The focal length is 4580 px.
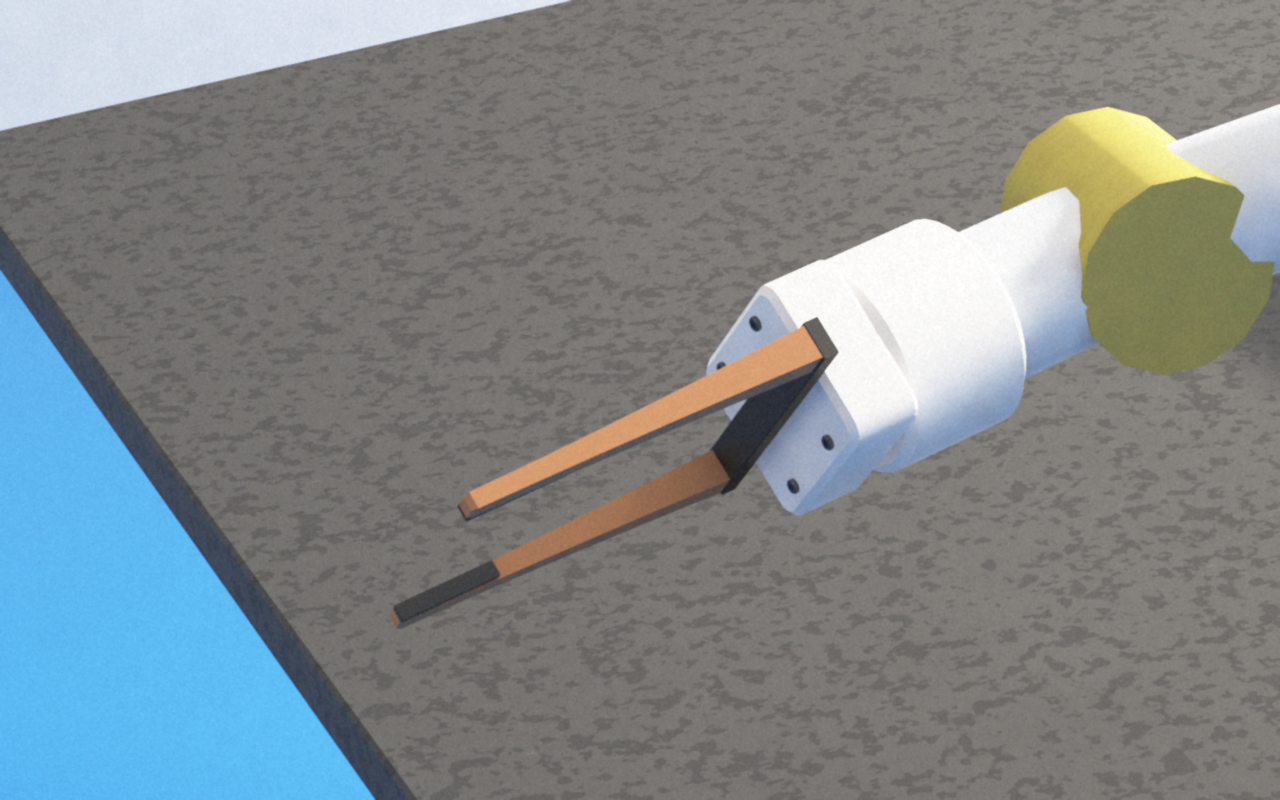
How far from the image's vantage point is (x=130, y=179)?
2.22m

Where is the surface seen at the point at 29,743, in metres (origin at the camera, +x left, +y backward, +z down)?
(0.486, -3.646, 0.273)

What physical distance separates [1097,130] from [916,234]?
89mm

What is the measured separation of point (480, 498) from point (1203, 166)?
27.8 cm

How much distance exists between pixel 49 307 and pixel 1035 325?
2.534 ft

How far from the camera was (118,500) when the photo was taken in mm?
4056

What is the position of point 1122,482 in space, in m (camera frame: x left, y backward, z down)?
(-0.188, -1.783, 0.032)

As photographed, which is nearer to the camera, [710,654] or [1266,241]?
[1266,241]

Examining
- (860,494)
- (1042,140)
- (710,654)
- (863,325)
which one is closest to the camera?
(863,325)

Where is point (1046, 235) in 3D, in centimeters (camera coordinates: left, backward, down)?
(-12.7, -143.5, -5.2)

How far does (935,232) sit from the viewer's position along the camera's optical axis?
1421 mm

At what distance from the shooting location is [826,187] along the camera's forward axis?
2.10m

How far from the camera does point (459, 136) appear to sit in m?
2.22

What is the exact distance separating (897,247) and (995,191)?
0.67 metres

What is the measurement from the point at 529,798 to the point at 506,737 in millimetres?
48

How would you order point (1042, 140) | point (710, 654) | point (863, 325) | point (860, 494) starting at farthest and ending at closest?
point (860, 494) > point (710, 654) > point (1042, 140) > point (863, 325)

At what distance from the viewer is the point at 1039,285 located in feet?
4.68

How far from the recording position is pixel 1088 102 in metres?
2.17

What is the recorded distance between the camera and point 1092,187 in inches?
56.89

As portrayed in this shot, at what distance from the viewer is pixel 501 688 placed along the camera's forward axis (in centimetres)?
168.3

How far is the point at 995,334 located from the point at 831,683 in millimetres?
281
